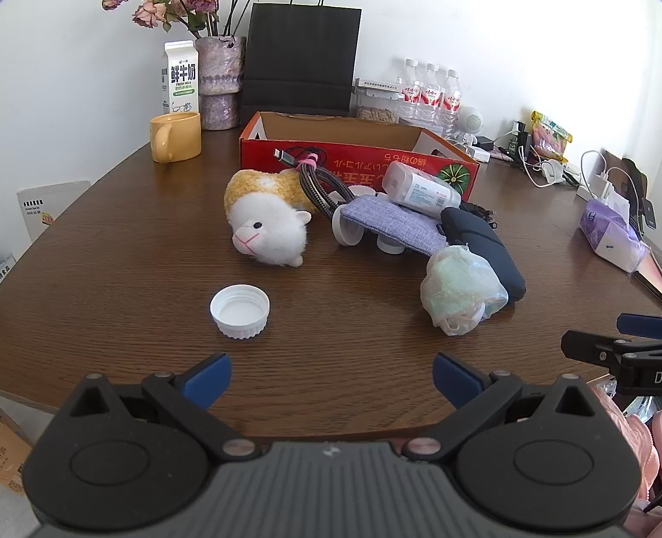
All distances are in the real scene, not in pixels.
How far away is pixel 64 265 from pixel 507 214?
23.70 inches

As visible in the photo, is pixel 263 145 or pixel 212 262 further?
pixel 263 145

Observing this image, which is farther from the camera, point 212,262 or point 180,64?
point 180,64

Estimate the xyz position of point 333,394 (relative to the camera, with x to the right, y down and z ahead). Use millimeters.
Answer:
(2, 75, 181)

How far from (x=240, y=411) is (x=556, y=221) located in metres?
0.591

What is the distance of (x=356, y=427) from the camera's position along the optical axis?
0.163 m

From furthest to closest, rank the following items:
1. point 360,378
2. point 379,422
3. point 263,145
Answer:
point 263,145 > point 360,378 > point 379,422

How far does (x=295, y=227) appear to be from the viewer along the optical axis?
10.00 inches

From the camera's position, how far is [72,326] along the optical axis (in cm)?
18.7

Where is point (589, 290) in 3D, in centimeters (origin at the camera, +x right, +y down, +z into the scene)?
(33.3, 2.5, 30.7)

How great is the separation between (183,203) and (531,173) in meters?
0.879

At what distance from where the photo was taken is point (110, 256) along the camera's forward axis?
0.261m

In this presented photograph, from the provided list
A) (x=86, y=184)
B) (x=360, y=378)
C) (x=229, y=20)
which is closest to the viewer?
(x=360, y=378)

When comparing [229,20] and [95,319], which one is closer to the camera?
[95,319]

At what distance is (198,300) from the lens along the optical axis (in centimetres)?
23.1

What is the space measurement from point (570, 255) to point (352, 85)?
57.5 centimetres

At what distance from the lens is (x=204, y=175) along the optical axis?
0.434m

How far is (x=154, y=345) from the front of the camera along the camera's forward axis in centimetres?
19.0

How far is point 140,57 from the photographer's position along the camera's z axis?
0.606 meters

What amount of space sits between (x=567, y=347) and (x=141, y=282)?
0.328m

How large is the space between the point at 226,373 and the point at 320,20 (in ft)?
2.437

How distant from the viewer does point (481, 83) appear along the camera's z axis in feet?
2.436

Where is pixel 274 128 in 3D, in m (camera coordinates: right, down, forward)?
(-0.105, -0.263, 0.547)
